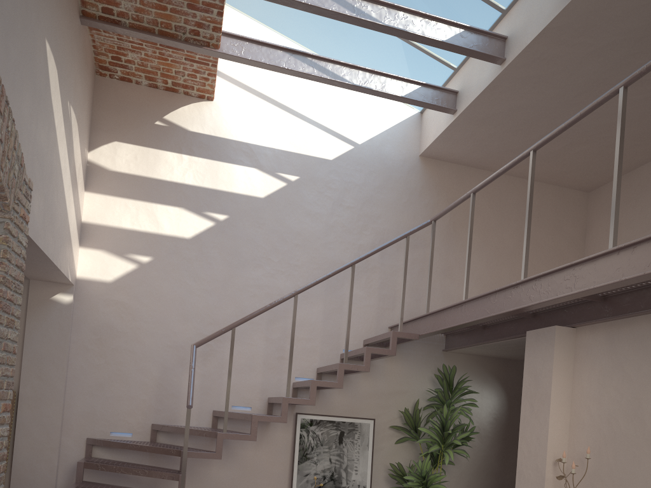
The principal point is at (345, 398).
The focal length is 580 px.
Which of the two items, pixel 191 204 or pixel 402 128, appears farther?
pixel 402 128

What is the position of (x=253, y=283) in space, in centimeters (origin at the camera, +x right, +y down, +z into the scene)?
(-97, -122, 616)

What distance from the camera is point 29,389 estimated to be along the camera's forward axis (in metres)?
5.47

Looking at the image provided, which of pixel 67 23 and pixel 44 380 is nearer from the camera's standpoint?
pixel 67 23

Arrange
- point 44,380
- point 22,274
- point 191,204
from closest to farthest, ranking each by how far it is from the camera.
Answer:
point 22,274 < point 44,380 < point 191,204

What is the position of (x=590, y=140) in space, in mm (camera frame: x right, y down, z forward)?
(2567, -2693, 6031)

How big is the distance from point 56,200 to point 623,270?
4.18 metres

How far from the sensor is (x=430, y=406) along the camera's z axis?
6.30 metres

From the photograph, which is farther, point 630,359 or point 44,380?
point 44,380

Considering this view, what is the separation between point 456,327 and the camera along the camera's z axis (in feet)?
16.4

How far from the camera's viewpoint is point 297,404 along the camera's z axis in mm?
5936

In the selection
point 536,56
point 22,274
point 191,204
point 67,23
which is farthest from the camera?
point 191,204

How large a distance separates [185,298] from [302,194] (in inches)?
67.6

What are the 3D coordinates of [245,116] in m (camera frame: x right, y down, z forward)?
(-1.06, -3.00, 6.14)

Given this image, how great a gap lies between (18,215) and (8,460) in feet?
9.26

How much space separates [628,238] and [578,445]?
343 centimetres

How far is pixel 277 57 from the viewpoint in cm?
531

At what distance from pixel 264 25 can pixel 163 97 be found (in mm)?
1384

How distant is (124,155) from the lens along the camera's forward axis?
19.0 ft

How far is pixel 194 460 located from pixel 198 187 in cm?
285

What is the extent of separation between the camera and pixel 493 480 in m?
6.94

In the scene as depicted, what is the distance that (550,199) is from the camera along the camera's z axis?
7177 millimetres

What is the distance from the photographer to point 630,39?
4.44m
